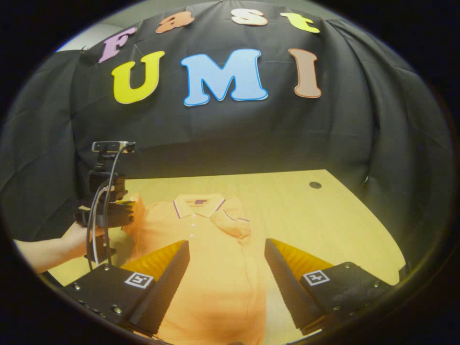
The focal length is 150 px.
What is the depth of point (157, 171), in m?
0.70
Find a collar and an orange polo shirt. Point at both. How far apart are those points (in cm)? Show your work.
Collar: pixel (202, 205), depth ~ 48.1 cm
Orange polo shirt: pixel (222, 286), depth ~ 22.7 cm
Gap across the image ~ 15.5 cm
Depth gap = 48.1 - 22.7 = 25.4 cm
Total distance = sqrt(gap across the image**2 + depth gap**2) = sqrt(15.5**2 + 25.4**2) = 29.8 cm
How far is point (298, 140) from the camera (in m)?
0.62
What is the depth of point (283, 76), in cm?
48.2
